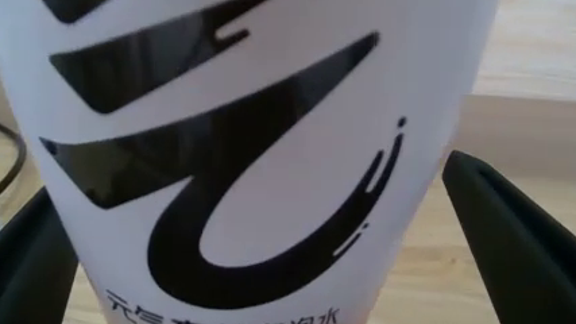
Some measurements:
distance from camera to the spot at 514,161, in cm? It's roughly 31 cm from the lens.
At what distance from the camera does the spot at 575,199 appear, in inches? It's 11 in away.
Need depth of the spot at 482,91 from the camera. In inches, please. I'd estimate 16 in.
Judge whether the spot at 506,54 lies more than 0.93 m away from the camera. No.
